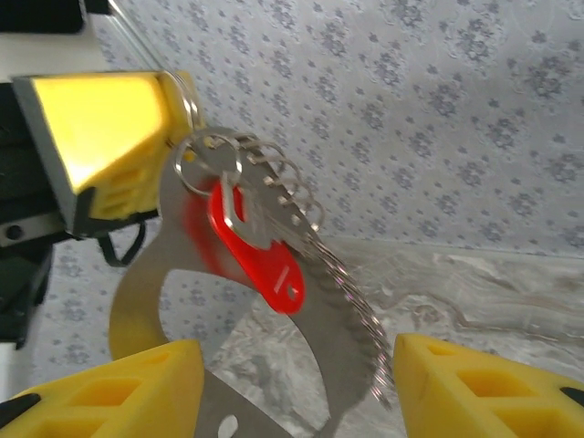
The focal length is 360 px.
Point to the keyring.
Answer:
(257, 239)

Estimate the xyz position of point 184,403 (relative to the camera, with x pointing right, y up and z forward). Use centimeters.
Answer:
(-2.5, -4.3, 8.2)

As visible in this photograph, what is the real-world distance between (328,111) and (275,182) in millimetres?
536

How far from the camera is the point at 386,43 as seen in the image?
46.1cm

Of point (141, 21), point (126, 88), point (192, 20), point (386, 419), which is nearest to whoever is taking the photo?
point (126, 88)

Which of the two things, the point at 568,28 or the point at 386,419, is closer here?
the point at 568,28

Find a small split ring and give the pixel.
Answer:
(208, 169)

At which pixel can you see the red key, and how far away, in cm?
(260,260), 9.9 cm

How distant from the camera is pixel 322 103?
1.976ft

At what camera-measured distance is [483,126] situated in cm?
47.1

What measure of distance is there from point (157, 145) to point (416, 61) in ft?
1.450

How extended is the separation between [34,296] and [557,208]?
24.01 inches

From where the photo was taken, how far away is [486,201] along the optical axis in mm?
560

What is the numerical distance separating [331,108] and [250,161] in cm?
52.8

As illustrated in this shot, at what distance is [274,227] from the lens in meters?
0.104

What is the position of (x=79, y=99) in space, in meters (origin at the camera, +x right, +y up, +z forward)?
(-0.061, 0.034, 0.101)

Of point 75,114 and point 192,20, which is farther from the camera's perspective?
point 192,20

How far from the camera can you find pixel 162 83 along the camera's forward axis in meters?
0.100

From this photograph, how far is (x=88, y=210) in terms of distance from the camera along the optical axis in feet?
0.402

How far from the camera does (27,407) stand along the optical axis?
2.46 inches
